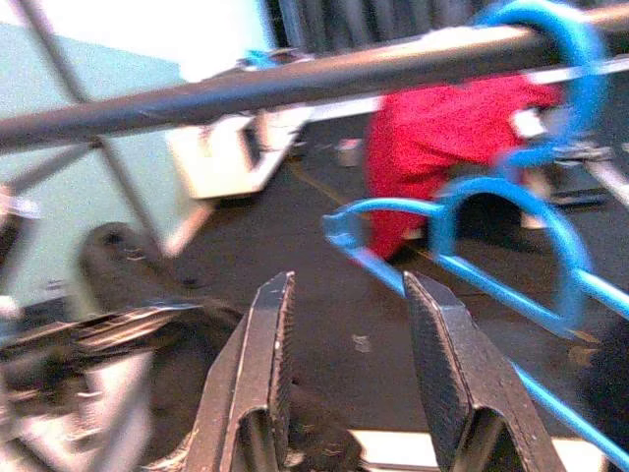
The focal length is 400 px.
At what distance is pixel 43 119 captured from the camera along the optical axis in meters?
0.177

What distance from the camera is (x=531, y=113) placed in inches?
46.71

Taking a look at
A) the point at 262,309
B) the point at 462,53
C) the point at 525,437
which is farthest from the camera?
the point at 462,53

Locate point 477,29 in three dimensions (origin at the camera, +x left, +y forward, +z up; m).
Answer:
(-0.058, 0.139, 0.070)

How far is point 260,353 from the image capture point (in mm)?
77

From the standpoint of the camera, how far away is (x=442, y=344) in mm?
79

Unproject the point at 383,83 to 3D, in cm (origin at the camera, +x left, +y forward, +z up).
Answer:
(-2.8, 15.2, 5.6)

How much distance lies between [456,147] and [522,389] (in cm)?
122.4

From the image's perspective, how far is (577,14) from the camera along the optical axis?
0.423ft

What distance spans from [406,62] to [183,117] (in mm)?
94

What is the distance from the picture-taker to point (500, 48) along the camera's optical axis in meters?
0.136

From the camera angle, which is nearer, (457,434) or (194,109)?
(457,434)

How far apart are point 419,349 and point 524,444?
3.2cm

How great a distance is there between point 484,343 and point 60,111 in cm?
19.0

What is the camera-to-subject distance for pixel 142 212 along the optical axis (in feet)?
2.496

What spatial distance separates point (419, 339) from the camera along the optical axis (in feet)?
0.304

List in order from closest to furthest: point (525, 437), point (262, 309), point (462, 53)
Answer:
point (525, 437) → point (262, 309) → point (462, 53)

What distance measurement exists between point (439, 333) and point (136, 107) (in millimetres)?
151

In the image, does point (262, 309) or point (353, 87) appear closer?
point (262, 309)

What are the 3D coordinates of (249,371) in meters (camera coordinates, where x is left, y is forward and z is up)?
(0.011, 0.074, -0.026)

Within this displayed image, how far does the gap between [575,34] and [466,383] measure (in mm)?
121

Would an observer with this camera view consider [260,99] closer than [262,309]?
No

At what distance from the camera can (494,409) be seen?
6.6 centimetres
